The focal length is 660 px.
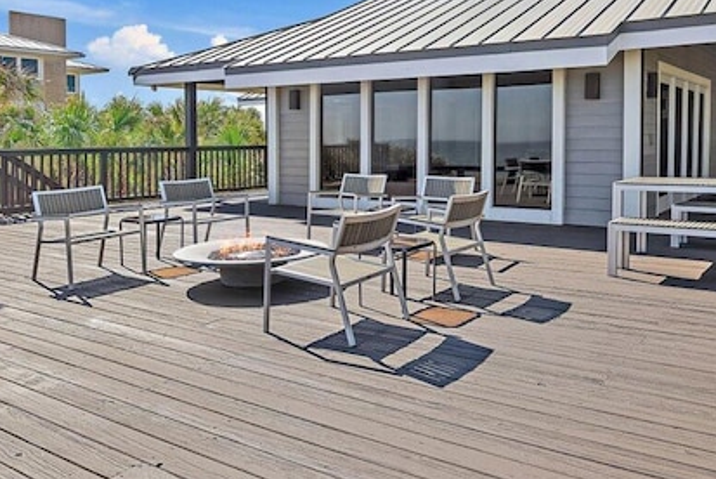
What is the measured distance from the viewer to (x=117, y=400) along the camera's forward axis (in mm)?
3105

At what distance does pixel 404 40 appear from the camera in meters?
8.37

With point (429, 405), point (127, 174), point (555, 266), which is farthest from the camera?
point (127, 174)

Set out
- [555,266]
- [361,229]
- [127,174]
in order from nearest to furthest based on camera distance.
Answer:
[361,229] → [555,266] → [127,174]

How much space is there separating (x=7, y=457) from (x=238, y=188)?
10737 millimetres

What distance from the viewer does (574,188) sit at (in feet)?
25.9

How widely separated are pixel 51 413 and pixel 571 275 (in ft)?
12.5

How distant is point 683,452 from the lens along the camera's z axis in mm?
2343

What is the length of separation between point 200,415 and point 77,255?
442cm

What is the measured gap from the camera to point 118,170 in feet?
37.0

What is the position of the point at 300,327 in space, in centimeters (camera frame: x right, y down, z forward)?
(-34, 53, 413)

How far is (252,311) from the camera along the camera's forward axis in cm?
456

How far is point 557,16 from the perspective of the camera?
7471 millimetres

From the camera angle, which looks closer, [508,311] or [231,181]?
[508,311]

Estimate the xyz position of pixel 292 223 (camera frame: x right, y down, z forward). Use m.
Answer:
(-0.83, -0.22, 8.64)

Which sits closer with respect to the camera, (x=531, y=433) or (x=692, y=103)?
(x=531, y=433)

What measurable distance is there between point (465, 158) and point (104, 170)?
5.88m

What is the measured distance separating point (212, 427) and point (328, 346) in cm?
108

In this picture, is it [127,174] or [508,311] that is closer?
[508,311]

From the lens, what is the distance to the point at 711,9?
20.0 feet

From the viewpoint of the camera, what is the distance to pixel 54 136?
12.9 metres

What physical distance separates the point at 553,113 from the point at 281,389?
19.4 ft

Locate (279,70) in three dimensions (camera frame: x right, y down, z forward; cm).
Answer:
(-107, -235, 923)
